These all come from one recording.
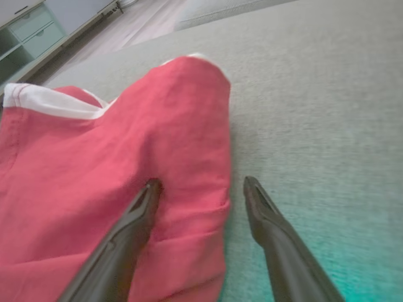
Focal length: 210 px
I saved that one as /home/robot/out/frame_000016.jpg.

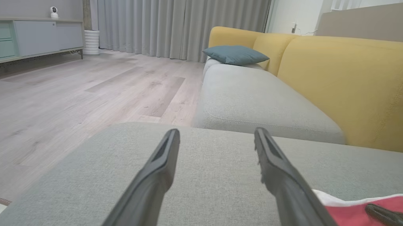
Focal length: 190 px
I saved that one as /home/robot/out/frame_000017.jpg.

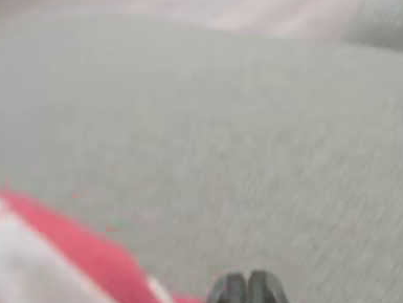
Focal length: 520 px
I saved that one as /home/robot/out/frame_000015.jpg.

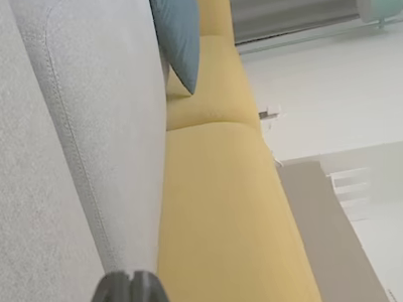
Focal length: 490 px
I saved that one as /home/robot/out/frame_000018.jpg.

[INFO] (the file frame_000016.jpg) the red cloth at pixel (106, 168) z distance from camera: 10.8 cm
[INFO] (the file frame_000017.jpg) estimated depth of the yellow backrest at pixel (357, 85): 69.4 cm
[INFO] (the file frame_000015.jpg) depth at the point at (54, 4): 186.4 cm
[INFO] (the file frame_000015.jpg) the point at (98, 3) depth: 181.2 cm
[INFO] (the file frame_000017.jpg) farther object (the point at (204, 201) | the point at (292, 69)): The point at (292, 69)
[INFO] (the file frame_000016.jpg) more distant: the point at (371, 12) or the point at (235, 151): The point at (371, 12)
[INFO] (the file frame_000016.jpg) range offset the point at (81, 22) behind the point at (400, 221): 210.3 cm
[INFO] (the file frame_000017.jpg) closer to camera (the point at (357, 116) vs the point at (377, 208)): The point at (377, 208)
